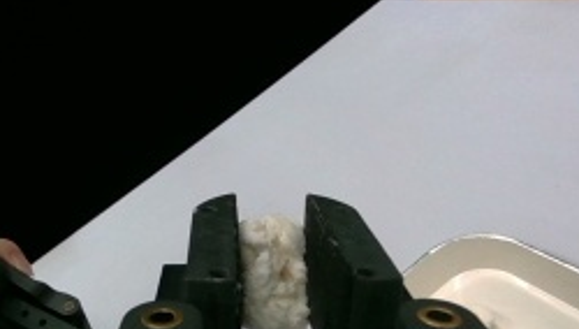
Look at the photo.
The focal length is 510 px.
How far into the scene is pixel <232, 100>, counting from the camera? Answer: Around 121.1cm.
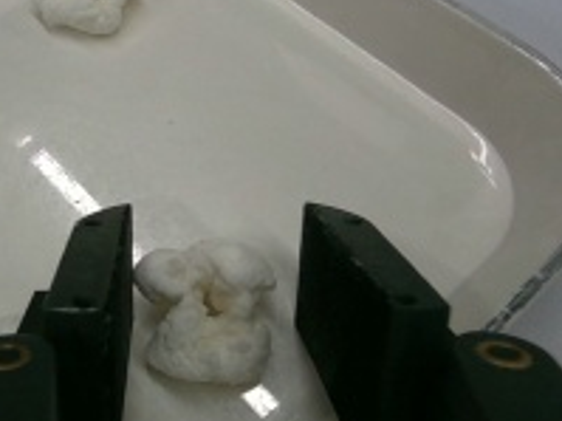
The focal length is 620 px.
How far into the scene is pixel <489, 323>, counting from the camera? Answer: Around 9.7cm.
